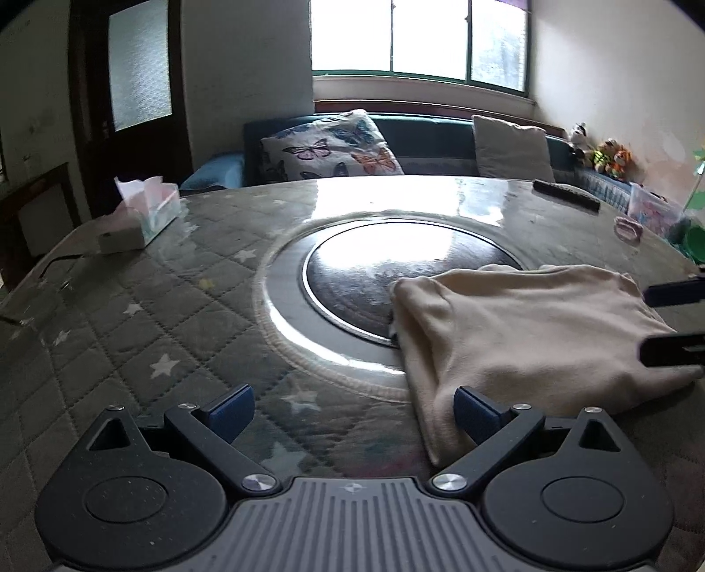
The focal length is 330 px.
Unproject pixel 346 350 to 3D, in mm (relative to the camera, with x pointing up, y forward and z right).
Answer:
(-28, 229, -6)

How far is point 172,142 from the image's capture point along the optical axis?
1.674m

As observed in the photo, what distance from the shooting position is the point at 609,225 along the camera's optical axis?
46.1 cm

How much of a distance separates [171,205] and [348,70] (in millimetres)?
2439

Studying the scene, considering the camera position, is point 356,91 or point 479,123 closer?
point 479,123

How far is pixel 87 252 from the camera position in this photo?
1.173 ft

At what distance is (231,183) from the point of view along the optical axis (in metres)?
1.202

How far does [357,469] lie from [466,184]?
57.4 cm

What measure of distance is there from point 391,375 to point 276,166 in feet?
4.900

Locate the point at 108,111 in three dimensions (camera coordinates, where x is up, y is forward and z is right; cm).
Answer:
(139.6, 147.6, -173.3)

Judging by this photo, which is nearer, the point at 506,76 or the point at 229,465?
the point at 229,465

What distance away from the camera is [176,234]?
388mm

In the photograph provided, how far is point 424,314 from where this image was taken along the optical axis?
21.7cm

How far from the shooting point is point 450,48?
2.059 metres

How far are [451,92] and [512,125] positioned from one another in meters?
0.841

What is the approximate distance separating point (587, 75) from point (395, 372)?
293.3 cm

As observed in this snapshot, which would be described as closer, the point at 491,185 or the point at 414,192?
the point at 414,192

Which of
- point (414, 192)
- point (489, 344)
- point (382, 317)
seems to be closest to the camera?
point (489, 344)

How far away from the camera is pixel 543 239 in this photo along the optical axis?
383mm

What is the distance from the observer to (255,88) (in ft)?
4.970

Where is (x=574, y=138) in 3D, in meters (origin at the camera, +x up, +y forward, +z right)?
(1.319, 1.844, 1.682)

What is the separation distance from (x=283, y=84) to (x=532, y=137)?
159.3cm

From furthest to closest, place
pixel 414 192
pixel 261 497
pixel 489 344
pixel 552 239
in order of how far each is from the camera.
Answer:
pixel 414 192 → pixel 552 239 → pixel 489 344 → pixel 261 497
